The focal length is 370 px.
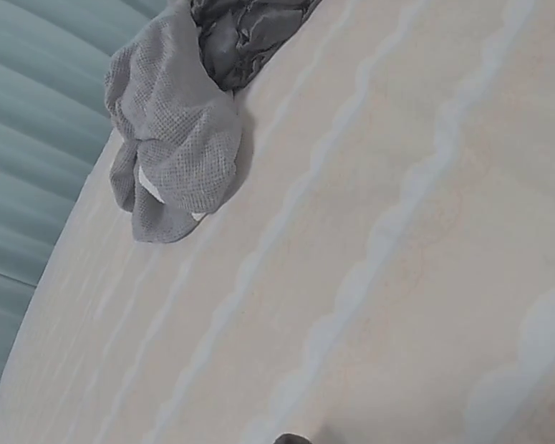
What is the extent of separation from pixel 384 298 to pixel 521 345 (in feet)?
0.186

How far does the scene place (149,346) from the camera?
0.901ft

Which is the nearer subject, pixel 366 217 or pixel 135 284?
pixel 366 217

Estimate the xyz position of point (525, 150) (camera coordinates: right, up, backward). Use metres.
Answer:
(0.094, 0.031, -0.133)

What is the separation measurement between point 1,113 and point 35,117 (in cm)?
13.1

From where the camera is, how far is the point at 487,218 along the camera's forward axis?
13.2 centimetres

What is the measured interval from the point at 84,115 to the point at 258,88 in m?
1.247

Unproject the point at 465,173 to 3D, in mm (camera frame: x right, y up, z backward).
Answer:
(76, 22, -148)

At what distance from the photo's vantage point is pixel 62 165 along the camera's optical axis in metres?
1.347

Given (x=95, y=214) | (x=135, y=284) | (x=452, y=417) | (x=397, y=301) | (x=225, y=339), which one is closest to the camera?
(x=452, y=417)

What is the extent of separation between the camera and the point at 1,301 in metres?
1.361

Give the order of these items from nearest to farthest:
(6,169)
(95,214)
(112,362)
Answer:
(112,362), (95,214), (6,169)

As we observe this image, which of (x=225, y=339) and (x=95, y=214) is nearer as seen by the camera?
(x=225, y=339)

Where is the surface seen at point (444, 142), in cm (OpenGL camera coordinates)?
(7.4, 3.7, -16.3)

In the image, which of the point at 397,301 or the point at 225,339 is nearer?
the point at 397,301

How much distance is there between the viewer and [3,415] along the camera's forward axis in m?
0.801

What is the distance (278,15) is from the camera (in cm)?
34.3

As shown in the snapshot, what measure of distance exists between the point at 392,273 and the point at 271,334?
0.070 metres

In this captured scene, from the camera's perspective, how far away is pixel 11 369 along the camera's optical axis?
0.963 meters

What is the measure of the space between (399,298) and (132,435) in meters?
0.222

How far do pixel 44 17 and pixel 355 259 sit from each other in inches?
59.53

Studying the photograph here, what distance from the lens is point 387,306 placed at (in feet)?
0.472

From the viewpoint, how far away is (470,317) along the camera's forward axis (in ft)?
0.387
